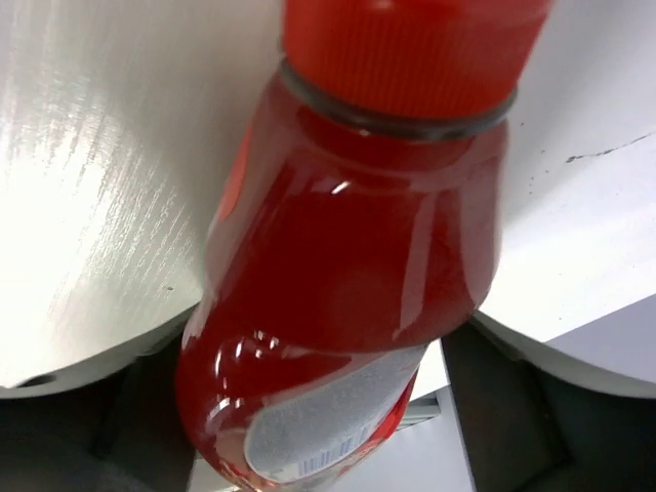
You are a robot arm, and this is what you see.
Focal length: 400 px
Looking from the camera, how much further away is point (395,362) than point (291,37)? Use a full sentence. Compared with point (291,37), point (395,362) is farther from the lens by 1.2 inches.
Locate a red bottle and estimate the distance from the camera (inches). (349,257), 3.2 inches
